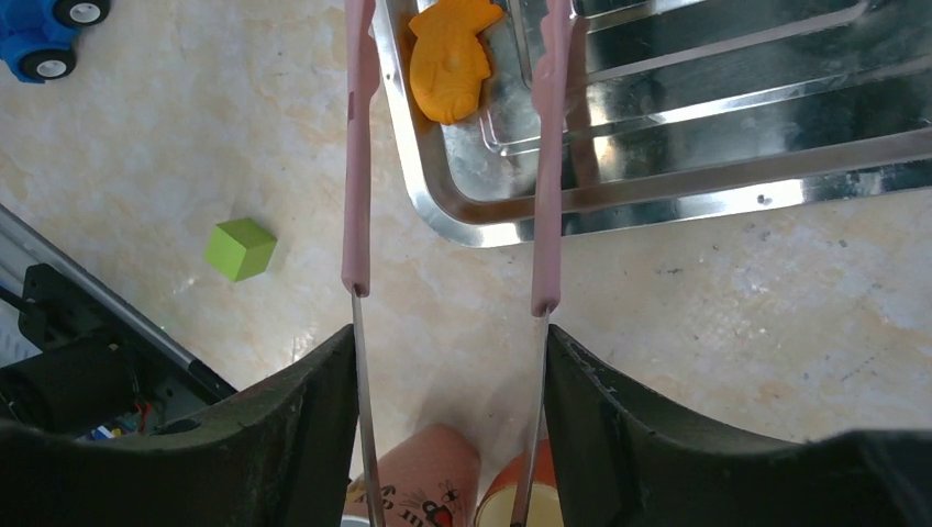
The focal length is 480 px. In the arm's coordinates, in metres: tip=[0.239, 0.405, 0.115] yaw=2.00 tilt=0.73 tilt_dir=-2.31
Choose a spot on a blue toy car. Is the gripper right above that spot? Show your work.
Blue toy car: at (40, 22)
Spot straight below the gripper: (521, 269)
Error right in the picture ≈ -0.274 m
Error up in the picture ≈ 0.130 m
Picture right, in the arm's axes = (cos(yaw), sin(yaw)) = (cos(2.00), sin(2.00)) = (-0.416, 0.909)
Picture up, in the arm's axes = (-sin(yaw), cos(yaw)) = (-0.909, -0.416)
Move = error right · picture right + error up · picture up = -0.274 · (-0.416, 0.909) + 0.130 · (-0.909, -0.416) = (-0.004, -0.303) m
New position = tip + move = (0.239, 0.405) + (-0.004, -0.303) = (0.235, 0.102) m
Length of the move = √((-0.004)² + (-0.303)²) = 0.303 m
Lined up (within 0.02 m)? 0.303 ≥ 0.02, so no
